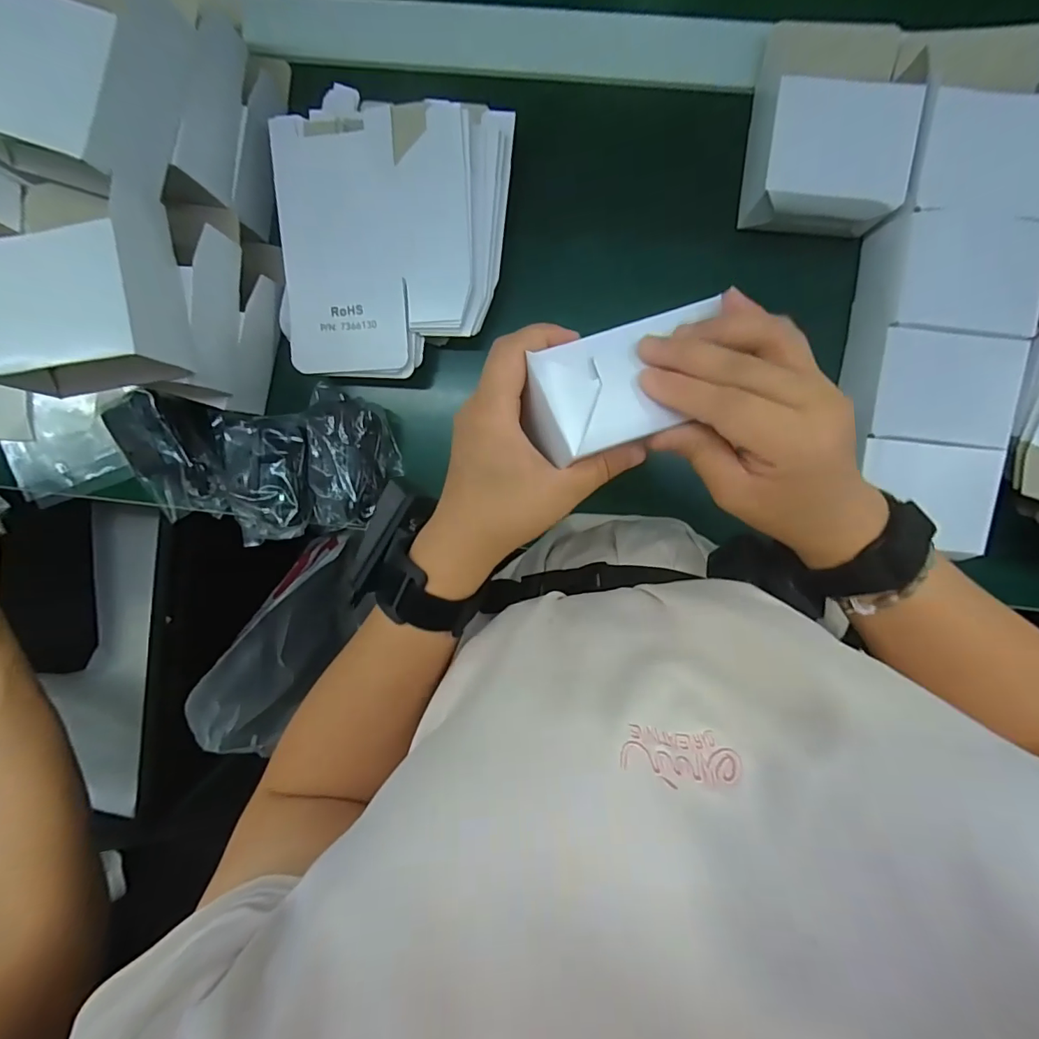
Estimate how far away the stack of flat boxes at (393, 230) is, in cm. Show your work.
Edge pixels: (347, 86), (347, 376)
Physical size ≈ 23.2 cm
Apparent size = 376 - 86 = 290 px
Focal length ≈ 500 px
Depth = focal length * physical size / apparent size = 500 * 23.2 / 290 = 40.0 cm
